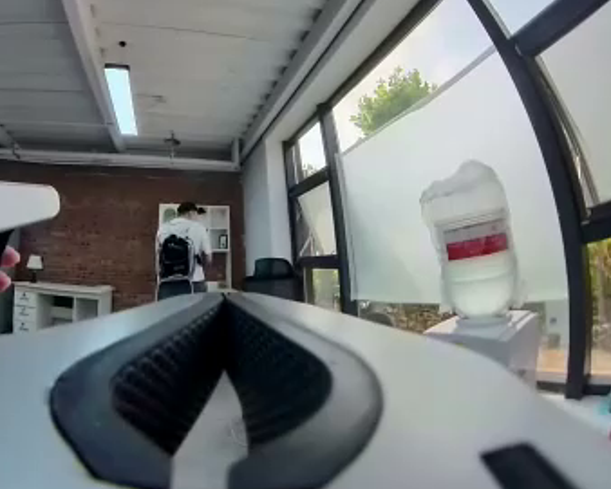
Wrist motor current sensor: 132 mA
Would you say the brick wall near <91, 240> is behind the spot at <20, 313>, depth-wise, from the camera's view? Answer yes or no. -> yes
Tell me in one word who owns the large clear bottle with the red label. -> Unknown
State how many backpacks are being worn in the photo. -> Just one
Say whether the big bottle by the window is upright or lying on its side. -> It's upright
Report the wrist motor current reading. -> The wrist motor current is reading 132 mA.
